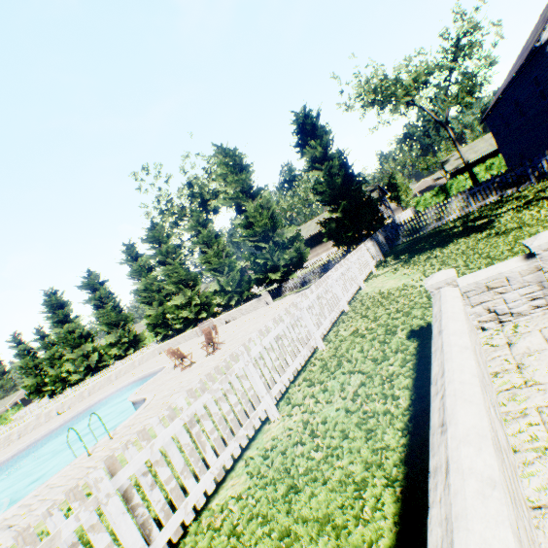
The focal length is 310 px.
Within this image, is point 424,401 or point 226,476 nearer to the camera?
point 424,401

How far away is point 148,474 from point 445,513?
3154mm

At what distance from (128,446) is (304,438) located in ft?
7.27

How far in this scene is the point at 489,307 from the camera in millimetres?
4464

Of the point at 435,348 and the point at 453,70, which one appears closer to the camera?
the point at 435,348

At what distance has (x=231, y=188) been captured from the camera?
26.1 meters

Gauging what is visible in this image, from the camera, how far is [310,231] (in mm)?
46634

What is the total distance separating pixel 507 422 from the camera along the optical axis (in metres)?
2.81

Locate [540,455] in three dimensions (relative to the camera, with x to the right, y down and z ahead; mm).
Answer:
(2098, 1428, 2376)

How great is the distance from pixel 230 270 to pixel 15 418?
6197 centimetres

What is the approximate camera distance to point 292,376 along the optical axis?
626cm

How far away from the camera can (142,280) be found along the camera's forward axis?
107ft

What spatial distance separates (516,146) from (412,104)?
45.5ft

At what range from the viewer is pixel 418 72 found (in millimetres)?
34894

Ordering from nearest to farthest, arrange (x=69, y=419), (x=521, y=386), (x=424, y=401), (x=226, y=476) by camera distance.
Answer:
(x=521, y=386) < (x=424, y=401) < (x=226, y=476) < (x=69, y=419)

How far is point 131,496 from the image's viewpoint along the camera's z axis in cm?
320

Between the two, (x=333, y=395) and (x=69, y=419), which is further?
(x=69, y=419)

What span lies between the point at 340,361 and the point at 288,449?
95.4 inches

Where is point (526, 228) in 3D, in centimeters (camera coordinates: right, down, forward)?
(693, -123, 852)

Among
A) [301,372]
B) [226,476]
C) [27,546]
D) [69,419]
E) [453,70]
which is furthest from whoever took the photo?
[453,70]

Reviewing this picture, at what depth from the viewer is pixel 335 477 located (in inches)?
129

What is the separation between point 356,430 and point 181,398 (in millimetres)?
2306

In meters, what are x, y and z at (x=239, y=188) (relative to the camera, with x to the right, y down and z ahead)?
(-2.93, -7.16, 26.63)
